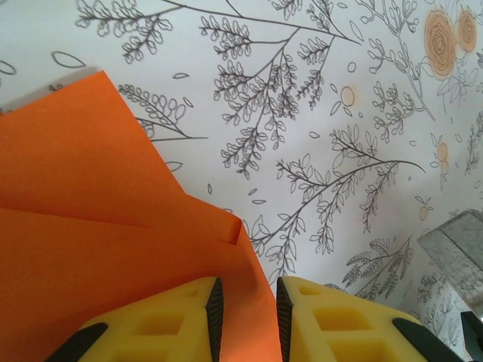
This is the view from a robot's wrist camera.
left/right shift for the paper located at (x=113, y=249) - 37 millimeters to the left
